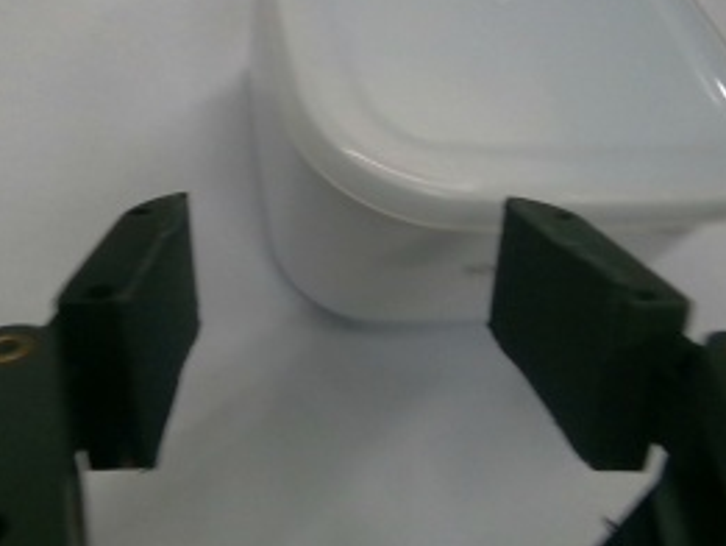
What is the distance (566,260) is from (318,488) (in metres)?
0.083

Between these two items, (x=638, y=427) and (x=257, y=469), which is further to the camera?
(x=257, y=469)

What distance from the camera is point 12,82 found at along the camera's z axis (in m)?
0.176

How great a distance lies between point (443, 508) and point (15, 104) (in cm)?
16.6

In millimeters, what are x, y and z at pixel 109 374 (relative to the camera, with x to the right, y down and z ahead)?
(-33, 13, 75)

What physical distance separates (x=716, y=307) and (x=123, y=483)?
18.2 cm

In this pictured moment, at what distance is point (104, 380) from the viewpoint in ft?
0.248

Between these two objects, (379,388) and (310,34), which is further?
(379,388)

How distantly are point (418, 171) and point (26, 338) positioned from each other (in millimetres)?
73

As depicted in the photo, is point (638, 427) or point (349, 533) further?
point (349, 533)

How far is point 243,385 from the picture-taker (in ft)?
0.488

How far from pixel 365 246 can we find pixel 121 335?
72 millimetres

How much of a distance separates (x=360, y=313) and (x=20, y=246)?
9.2 cm

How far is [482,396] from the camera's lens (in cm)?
16.4

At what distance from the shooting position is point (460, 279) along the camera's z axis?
5.78 inches

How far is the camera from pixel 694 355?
0.080 metres

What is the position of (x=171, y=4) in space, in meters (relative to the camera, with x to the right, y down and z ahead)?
(-0.069, -0.097, 0.210)

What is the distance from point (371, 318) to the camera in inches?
6.48

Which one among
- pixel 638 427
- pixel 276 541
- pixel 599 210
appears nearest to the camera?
pixel 638 427

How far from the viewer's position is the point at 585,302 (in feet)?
0.283

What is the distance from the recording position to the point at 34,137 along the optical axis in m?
0.169

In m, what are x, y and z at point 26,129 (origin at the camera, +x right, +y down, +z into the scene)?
(-0.100, -0.043, 0.169)

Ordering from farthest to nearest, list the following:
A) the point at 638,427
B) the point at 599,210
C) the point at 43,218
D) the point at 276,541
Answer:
1. the point at 43,218
2. the point at 276,541
3. the point at 599,210
4. the point at 638,427
